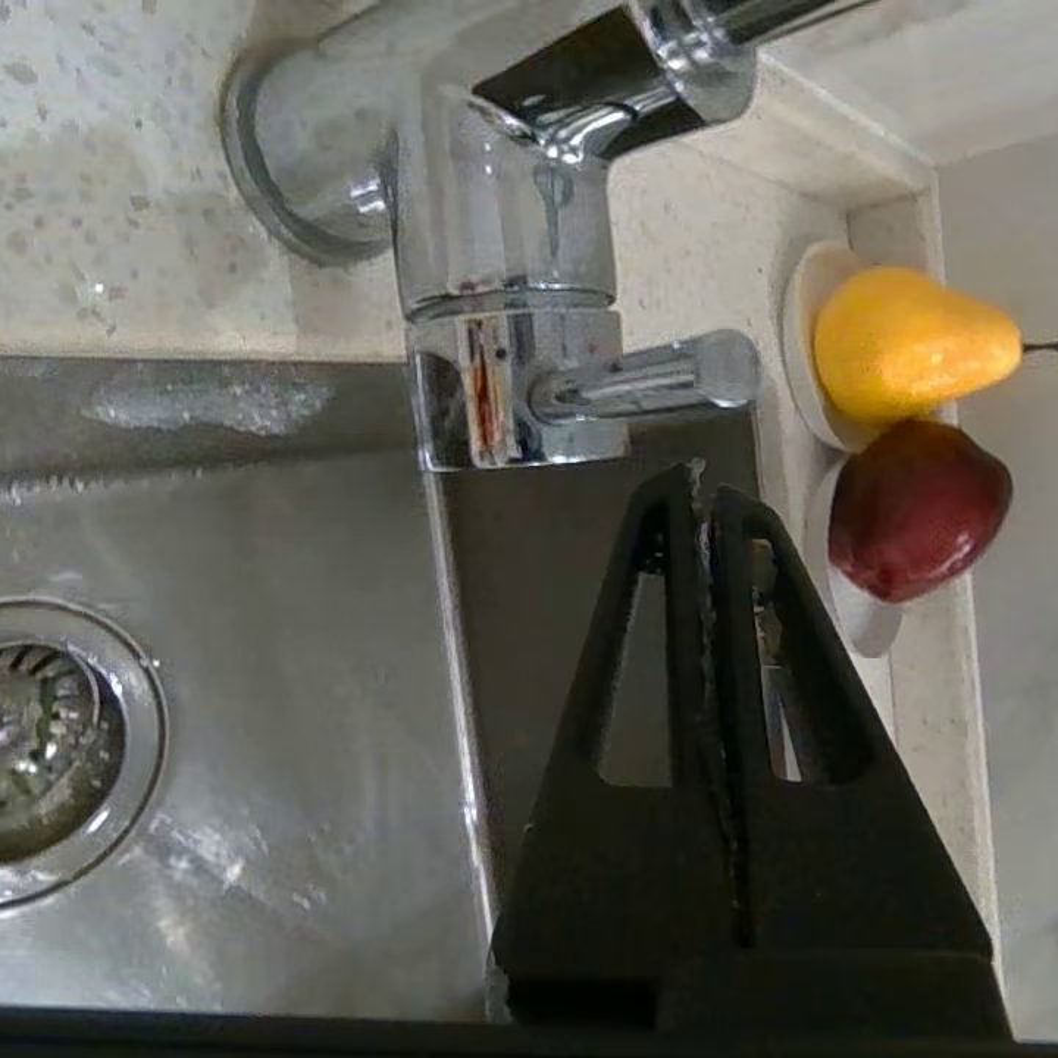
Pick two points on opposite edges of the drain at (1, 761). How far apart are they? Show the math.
True span ≈ 12.2 cm
Edge pixels: (1, 603), (1, 904)
Span in the image = 904 - 603 = 301 px
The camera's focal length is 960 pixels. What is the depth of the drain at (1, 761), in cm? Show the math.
Distance from the camera = focal length × true span / span in the image = 960 × 12.2 / 301 = 38.9 cm
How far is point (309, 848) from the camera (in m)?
0.50
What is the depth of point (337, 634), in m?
0.53
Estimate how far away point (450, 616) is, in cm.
59.6
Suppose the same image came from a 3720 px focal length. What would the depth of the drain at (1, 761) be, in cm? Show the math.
Distance from the camera = focal length × true span / span in the image = 3720 × 12.2 / 301 = 150.8 cm
